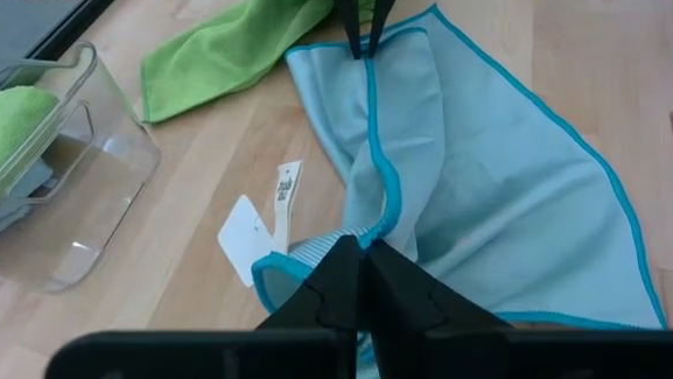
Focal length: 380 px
the spot at (604,310) / the bin at (78,197) distance: 40.6 cm
the bin at (78,197)/the spot at (133,274) closer to camera: the spot at (133,274)
viewer distance to the spot at (36,190): 32.4 cm
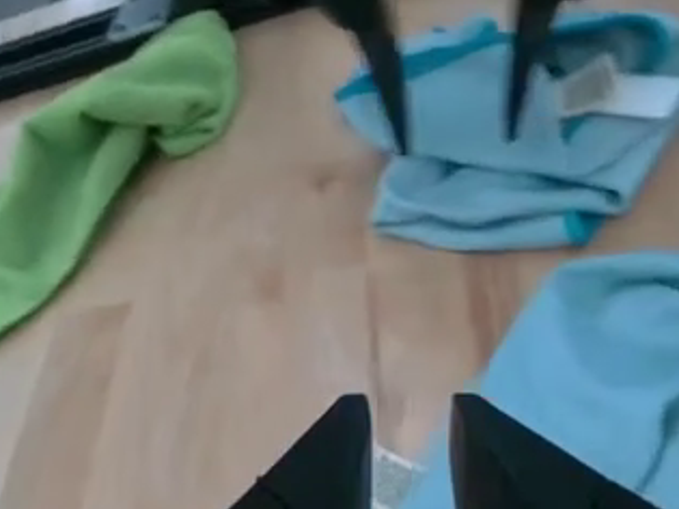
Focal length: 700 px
the spot at (67,257) / the small bunched light blue towel at (516,184) distance: 27.3 cm
the small bunched light blue towel at (516,184)/the spot at (335,417) closer to camera: the spot at (335,417)
viewer distance to the spot at (67,257): 43.5 cm
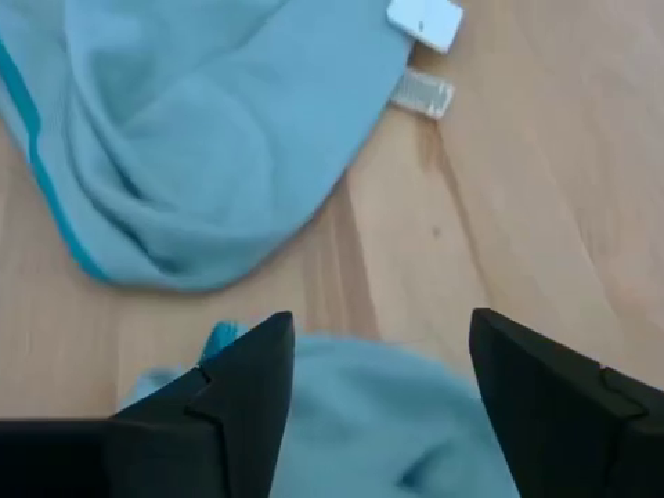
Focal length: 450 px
the large light blue towel at (198,125) / the spot at (375,435) distance: 13.4 cm
the spot at (370,72)/the small bunched light blue towel at (350,415) closer to camera: the small bunched light blue towel at (350,415)
viewer distance to the large light blue towel at (198,125): 18.2 cm
